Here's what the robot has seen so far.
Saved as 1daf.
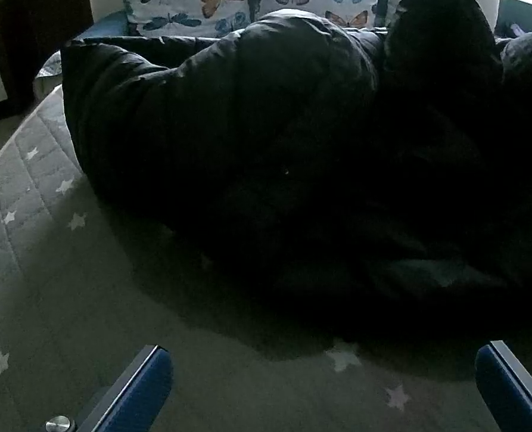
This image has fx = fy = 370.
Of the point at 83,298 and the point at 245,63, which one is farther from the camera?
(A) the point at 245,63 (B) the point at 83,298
(B) the point at 83,298
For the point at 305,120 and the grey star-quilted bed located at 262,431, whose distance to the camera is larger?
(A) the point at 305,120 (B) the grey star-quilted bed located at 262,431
(A) the point at 305,120
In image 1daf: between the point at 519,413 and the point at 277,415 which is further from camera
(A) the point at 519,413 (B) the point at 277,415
(B) the point at 277,415
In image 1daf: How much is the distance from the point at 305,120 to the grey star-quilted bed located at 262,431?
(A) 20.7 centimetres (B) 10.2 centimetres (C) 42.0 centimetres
(A) 20.7 centimetres
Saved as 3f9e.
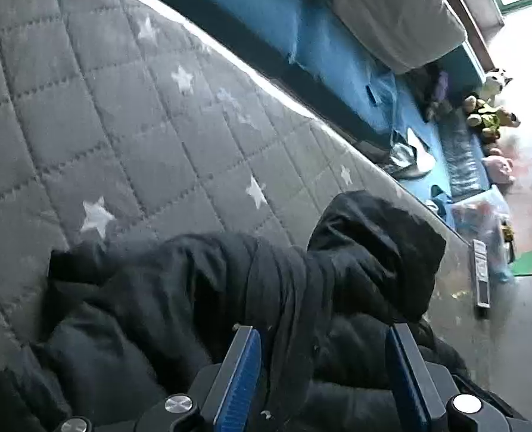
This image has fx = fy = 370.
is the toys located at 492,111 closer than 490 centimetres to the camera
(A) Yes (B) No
(A) Yes
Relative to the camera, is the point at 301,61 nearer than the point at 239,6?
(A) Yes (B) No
(B) No
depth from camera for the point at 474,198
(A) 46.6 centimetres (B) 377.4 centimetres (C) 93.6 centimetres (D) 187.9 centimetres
(D) 187.9 centimetres
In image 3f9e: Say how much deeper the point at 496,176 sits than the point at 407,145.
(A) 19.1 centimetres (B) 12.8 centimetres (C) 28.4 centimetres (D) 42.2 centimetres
(D) 42.2 centimetres
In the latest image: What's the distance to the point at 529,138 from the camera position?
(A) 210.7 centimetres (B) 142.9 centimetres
(A) 210.7 centimetres
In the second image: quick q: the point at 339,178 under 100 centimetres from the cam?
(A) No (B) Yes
(B) Yes
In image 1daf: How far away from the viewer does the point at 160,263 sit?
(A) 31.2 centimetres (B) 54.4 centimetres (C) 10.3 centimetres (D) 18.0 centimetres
(A) 31.2 centimetres
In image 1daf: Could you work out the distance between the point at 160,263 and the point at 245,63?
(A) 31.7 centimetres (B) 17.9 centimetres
(B) 17.9 centimetres
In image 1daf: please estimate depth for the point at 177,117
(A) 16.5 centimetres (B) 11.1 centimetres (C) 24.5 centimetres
(C) 24.5 centimetres
